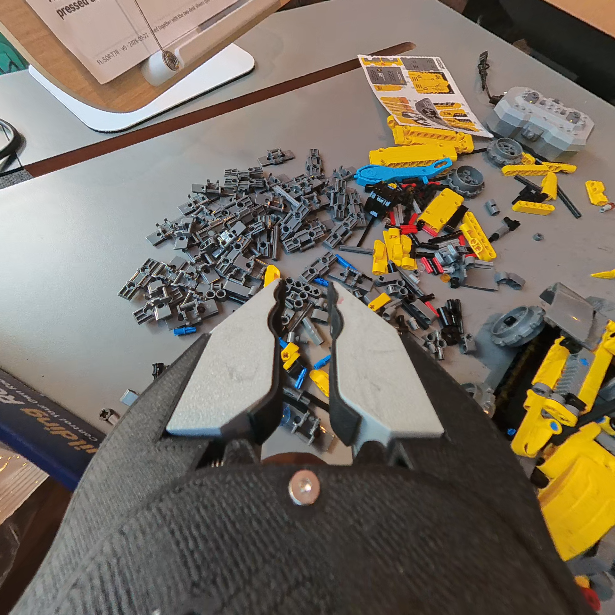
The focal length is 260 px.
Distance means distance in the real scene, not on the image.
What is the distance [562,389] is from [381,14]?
60.2cm

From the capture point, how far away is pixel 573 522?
13.1 cm

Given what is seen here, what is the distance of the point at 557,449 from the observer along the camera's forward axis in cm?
14.3

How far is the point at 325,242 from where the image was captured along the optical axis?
0.769 ft

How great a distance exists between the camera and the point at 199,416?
0.067m

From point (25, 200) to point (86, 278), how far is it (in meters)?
0.107

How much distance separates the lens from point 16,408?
0.134 meters

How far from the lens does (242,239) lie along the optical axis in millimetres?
220

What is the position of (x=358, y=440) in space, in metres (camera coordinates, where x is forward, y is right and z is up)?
(0.071, 0.014, -0.037)

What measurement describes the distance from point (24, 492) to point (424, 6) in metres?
0.767

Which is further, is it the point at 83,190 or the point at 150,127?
the point at 150,127

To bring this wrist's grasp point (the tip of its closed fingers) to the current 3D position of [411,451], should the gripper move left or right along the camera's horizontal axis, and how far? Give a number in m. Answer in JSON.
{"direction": "right", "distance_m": 0.024}

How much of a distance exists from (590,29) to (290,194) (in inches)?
20.37

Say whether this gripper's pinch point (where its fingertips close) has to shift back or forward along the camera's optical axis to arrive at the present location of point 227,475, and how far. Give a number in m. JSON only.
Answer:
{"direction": "back", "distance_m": 0.101}

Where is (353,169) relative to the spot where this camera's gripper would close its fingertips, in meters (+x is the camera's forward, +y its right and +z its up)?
(0.129, 0.050, 0.135)

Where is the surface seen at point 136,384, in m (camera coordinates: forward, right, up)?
(0.181, -0.120, -0.054)

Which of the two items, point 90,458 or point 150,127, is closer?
point 90,458

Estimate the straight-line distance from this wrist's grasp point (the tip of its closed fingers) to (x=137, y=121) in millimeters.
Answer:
289

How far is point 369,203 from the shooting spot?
241mm

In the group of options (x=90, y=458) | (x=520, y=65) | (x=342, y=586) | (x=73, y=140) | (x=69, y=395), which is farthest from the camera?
(x=520, y=65)

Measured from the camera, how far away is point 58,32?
16.4 cm

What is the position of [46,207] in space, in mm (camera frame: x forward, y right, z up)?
(231, -234, 90)

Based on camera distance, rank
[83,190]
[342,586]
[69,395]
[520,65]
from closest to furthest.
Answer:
[342,586], [69,395], [83,190], [520,65]

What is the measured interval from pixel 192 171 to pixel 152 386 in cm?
25.8

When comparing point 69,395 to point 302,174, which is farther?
point 302,174

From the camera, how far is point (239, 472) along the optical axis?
0.052 metres

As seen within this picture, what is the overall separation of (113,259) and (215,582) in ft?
0.808
